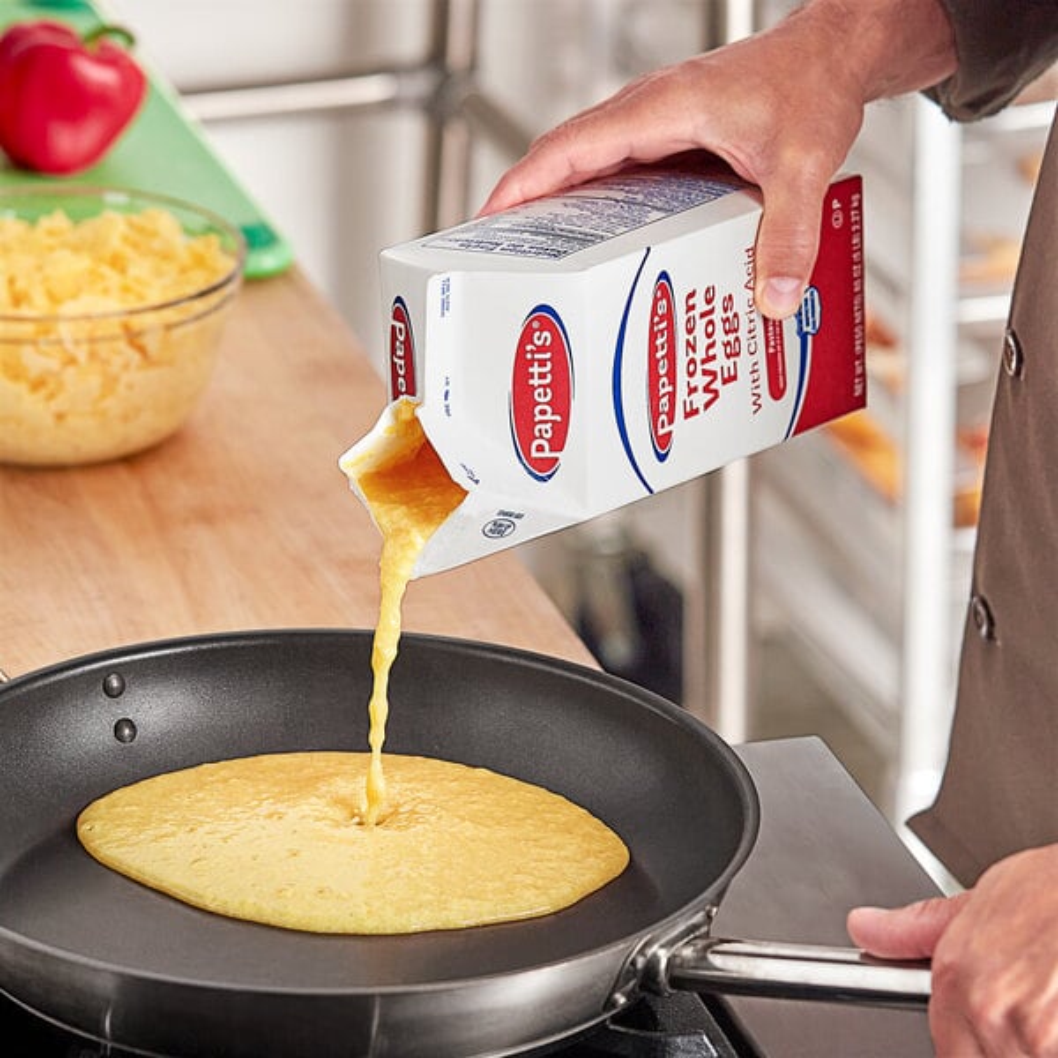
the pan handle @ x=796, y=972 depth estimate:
125 cm.
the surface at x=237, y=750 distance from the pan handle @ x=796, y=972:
38 cm.
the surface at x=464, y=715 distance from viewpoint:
154 cm.
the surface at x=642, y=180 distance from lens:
161 cm.
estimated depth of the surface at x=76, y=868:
143 cm.
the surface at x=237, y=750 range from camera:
153 cm.
